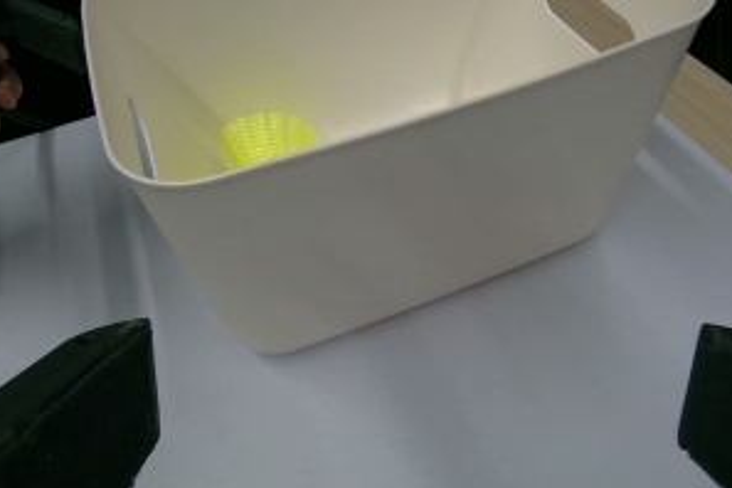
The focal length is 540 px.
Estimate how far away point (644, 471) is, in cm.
25.9
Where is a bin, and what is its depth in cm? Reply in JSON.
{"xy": [474, 102], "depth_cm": 19.3}
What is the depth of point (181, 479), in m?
0.275
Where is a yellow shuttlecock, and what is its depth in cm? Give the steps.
Position in the image: (264, 136)
Opposite edges: (222, 148), (308, 123)
Apparent size = √((308 − 222)² + (148 − 123)²) = 90 px
Real size ≈ 5.6 cm
Depth = focal length × real size ÷ apparent size = 540 × 5.6 ÷ 90 = 33.6 cm
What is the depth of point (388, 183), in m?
0.213
